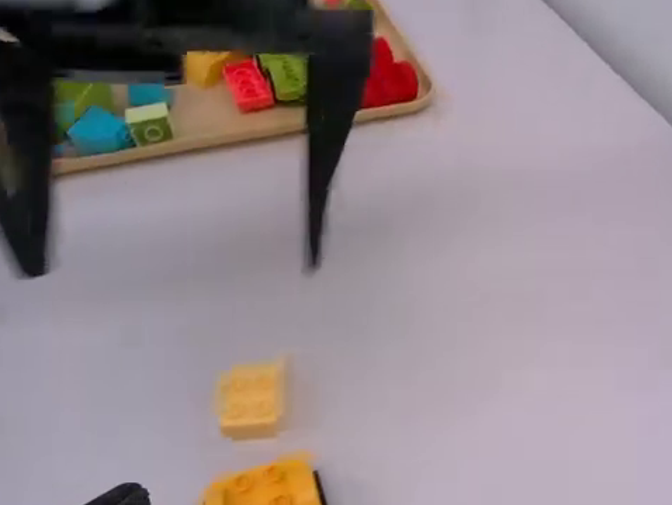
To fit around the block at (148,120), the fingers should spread 0.030 m.
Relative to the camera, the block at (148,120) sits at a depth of 0.437 m.
